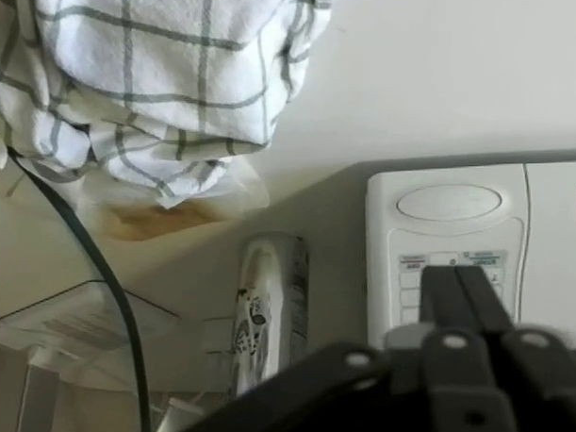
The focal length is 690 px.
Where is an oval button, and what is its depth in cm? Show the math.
Pixel: (441, 203)
Edges: (397, 205), (501, 199)
Size in the image = √((501 − 397)² + (205 − 199)²) = 104 px
True size ≈ 6.5 cm
Distance = focal length × true size ÷ size in the image = 690 × 6.5 ÷ 104 = 43.1 cm
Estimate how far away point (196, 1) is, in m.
0.30
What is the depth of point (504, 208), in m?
0.43
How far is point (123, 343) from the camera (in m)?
0.70
